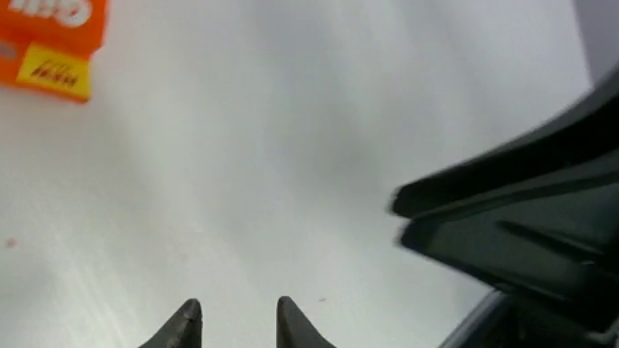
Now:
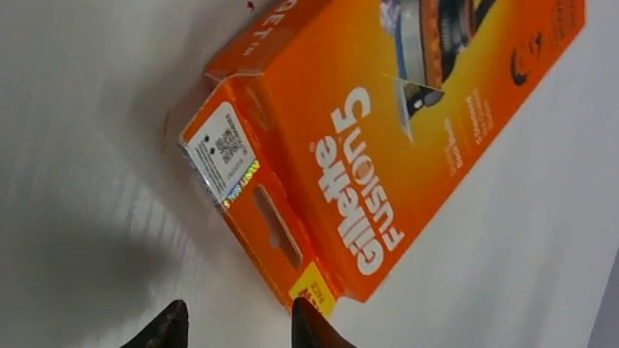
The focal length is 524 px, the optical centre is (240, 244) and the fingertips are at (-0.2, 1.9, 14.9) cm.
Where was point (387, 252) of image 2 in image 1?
out of view
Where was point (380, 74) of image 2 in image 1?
out of view
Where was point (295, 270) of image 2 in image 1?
[12, 60]
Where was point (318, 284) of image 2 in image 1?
[52, 59]
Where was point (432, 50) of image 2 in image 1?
out of view
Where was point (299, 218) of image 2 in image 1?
out of view
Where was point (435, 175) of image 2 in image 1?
out of view
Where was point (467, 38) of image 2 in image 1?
out of view
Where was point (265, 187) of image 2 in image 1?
out of view
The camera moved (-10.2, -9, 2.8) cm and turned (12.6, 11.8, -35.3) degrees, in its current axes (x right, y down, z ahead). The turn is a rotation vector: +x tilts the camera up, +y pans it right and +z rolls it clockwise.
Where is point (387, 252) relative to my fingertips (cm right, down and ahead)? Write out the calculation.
Same point in image 1: out of view, so can't triangulate
Depth ≈ 19.4 cm
Right of the camera = (x − centre x) × depth ÷ focal length = (387 − 240) × 19.4 ÷ 524 = 5.4 cm
Down from the camera = (y − centre y) × depth ÷ focal length = (252 − 244) × 19.4 ÷ 524 = 0.3 cm
From the fingertips = (right, down, depth) − fingertips = (5.4, 0.3, 19.4) − (-0.2, 1.9, 14.9) = (5.6, -1.6, 4.5) cm
Would the fingertips close on that exact spot? no
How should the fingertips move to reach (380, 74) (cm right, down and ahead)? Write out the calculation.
Same point in image 1: out of view, so can't triangulate
Depth ≈ 16.6 cm
Right of the camera = (x − centre x) × depth ÷ focal length = (380 − 240) × 16.6 ÷ 524 = 4.4 cm
Down from the camera = (y − centre y) × depth ÷ focal length = (74 − 244) × 16.6 ÷ 524 = -5.4 cm
From the fingertips = (right, down, depth) − fingertips = (4.4, -5.4, 16.6) − (-0.2, 1.9, 14.9) = (4.6, -7.3, 1.7) cm
Would the fingertips close on that exact spot? no
